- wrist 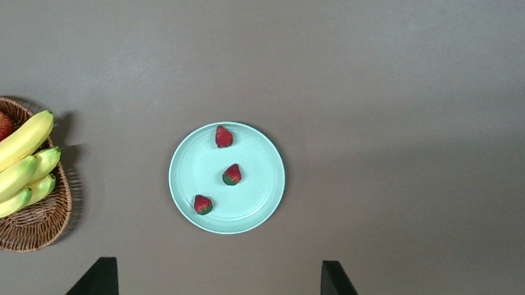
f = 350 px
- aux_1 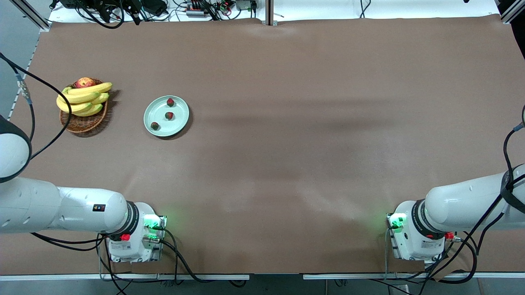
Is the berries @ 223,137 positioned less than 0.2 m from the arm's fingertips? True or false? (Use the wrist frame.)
False
